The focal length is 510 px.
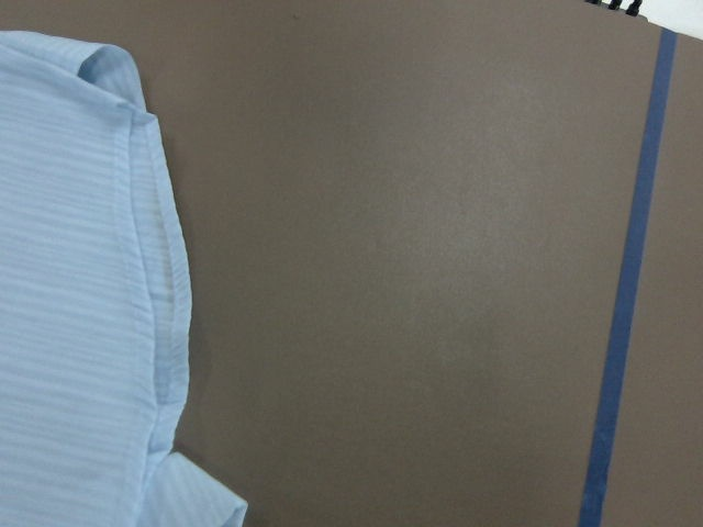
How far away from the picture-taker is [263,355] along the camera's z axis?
231mm

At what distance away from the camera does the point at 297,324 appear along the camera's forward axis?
9.32 inches

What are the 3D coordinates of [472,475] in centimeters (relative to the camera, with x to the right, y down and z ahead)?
(5.3, 9.4, 22.3)

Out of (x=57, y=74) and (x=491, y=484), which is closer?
(x=491, y=484)

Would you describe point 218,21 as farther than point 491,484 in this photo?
Yes

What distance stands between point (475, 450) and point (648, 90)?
23.4 cm

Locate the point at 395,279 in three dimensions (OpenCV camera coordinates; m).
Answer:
(0.021, 0.009, 0.249)

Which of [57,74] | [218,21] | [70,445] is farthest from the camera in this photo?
[218,21]

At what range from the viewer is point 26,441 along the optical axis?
208 millimetres

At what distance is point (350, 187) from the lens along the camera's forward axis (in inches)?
10.35

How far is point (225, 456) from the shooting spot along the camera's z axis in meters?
0.217

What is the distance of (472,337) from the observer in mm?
243

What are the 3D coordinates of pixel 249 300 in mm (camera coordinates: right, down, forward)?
(-48, 18, 238)

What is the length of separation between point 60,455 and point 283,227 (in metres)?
0.136

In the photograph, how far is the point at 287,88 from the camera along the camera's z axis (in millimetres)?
278

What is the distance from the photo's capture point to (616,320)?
0.253 m

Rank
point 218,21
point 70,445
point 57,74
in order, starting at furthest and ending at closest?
1. point 218,21
2. point 57,74
3. point 70,445

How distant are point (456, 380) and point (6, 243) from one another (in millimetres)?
219

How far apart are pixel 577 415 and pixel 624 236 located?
99mm

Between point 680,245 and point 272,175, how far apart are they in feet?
0.718

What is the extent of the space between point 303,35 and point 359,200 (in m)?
0.106

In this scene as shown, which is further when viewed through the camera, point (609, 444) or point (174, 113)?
point (174, 113)

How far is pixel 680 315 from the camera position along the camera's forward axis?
258 mm
